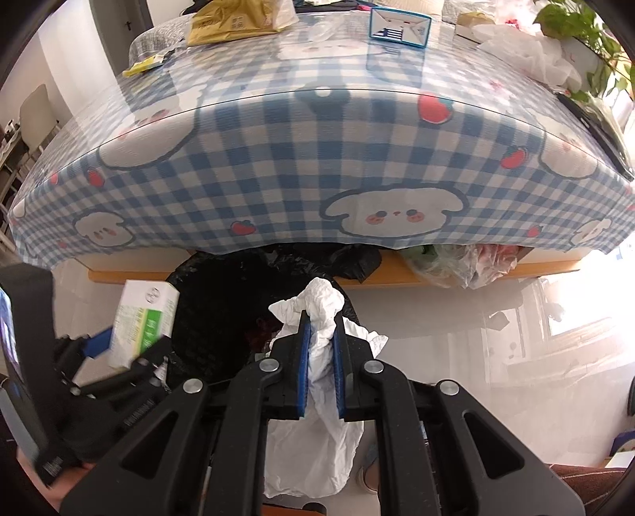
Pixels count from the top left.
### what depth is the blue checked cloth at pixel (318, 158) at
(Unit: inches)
The depth is 5.8 inches.

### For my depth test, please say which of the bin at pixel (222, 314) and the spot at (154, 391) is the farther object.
The bin at pixel (222, 314) lies farther out.

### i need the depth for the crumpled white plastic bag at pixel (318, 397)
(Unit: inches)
Depth: 3.8 inches.

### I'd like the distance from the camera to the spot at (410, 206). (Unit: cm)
I'd say 19.1 centimetres.

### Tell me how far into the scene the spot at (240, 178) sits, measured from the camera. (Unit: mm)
Approximately 162 millimetres.

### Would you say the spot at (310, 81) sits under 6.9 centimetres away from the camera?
No.

